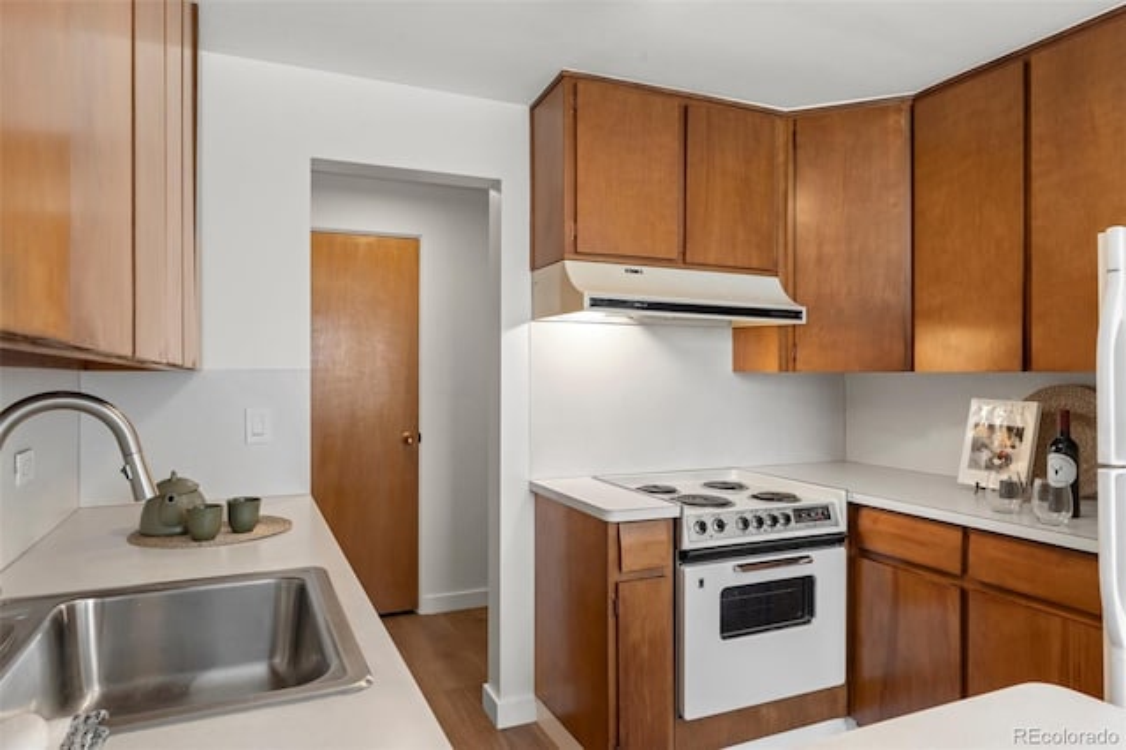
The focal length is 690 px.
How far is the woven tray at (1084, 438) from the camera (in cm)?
237.9
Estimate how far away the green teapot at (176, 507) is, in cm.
176.7
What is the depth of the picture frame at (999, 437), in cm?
250.4
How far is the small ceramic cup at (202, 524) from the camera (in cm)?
170.5
